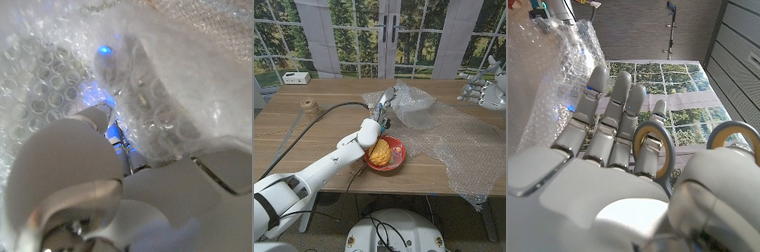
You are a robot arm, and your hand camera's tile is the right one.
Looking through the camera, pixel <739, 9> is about 163 centimeters away.
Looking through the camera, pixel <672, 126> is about 77 centimeters away.
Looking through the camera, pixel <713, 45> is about 213 centimeters away.
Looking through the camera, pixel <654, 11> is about 187 centimeters away.
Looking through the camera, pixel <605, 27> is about 196 centimeters away.
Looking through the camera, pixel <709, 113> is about 79 centimeters away.
